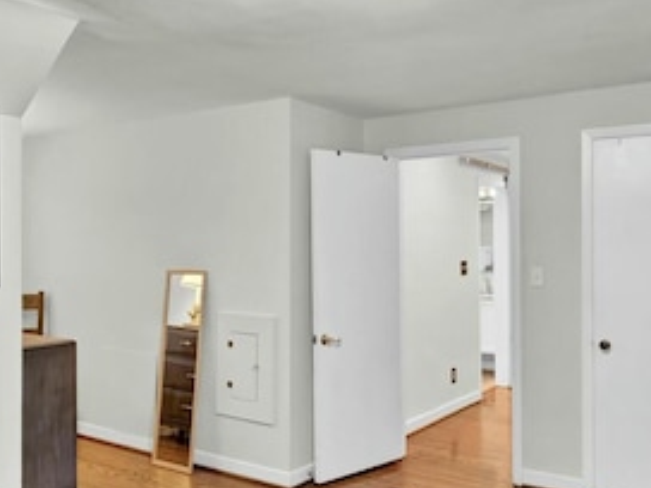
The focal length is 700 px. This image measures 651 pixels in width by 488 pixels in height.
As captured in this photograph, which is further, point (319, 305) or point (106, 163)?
point (106, 163)

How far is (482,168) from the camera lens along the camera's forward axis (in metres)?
6.61

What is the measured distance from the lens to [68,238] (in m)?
5.40

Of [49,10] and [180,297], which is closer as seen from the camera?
[49,10]

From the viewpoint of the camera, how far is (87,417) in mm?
5219

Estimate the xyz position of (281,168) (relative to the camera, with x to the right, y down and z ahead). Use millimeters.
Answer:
(-284, -459, 4286)

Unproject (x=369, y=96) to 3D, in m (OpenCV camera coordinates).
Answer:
(0.25, -0.89, 4.28)

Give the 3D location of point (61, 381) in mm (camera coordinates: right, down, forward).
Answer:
(-1386, 718, 3561)

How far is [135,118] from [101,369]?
188 cm

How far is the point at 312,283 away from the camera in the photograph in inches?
171

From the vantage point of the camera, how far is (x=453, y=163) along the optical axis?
245 inches

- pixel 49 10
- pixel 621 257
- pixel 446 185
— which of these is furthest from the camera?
pixel 446 185

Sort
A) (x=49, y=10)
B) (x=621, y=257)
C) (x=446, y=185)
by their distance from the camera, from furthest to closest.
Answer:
(x=446, y=185), (x=621, y=257), (x=49, y=10)

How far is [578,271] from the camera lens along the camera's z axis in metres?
4.19

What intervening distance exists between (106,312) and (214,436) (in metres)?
1.32

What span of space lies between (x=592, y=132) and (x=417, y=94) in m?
1.00

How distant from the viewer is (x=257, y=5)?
2.69 meters

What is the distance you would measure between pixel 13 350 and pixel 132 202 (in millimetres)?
2215

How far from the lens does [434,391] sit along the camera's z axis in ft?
19.3

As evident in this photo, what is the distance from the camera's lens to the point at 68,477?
11.7 feet

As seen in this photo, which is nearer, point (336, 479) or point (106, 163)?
point (336, 479)

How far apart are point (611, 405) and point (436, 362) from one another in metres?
2.00

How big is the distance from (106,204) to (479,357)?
3.74m
